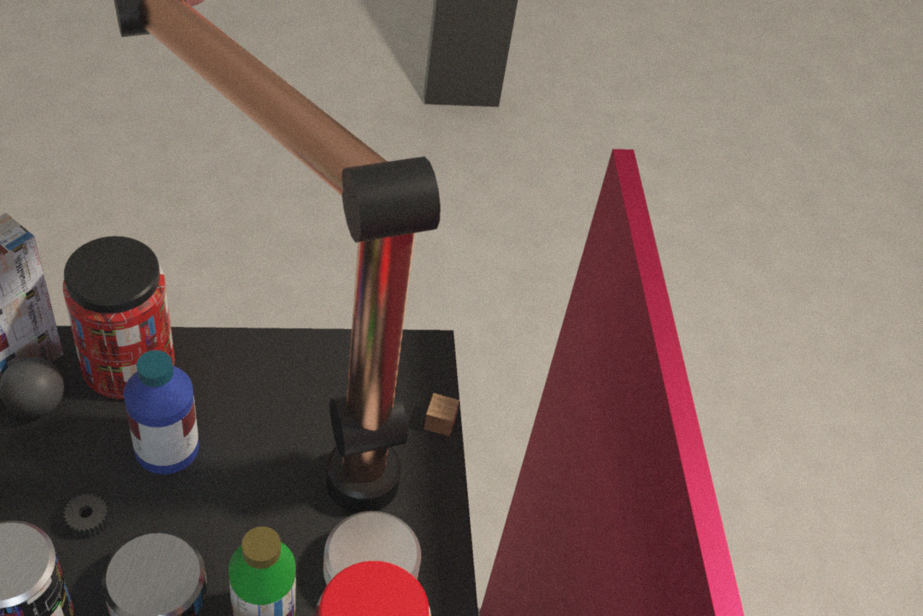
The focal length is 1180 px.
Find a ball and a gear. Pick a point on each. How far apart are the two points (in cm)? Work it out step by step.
Ball: pixel (32, 387), depth ≈ 107.9 cm
Gear: pixel (84, 508), depth ≈ 105.3 cm
Offset in the image plane ≈ 12.0 cm
Depth offset = 107.9 - 105.3 = 2.6 cm
Total distance = √(offset in the image plane² + depth offset²) = √(12.0² + 2.6²) = 12.3 cm
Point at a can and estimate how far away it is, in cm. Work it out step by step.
Location: (154, 577)
Edges: (103, 573), (205, 573)
Size in pixels = 205 - 103 = 102 px
Real size ≈ 8.4 cm
Distance from the camera = focal length · real size / size in pixels = 1180 · 8.4 / 102 = 97.2 cm
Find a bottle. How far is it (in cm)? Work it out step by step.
Location: (161, 414)
Edges: (128, 417), (194, 406)
Size in pixels = √((194 - 128)² + (417 - 406)²) = 67 px
Real size ≈ 5.7 cm
Distance from the camera = focal length · real size / size in pixels = 1180 · 5.7 / 67 = 100.4 cm
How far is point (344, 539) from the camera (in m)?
1.03
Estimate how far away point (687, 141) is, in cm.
256.9
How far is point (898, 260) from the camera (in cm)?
241.1
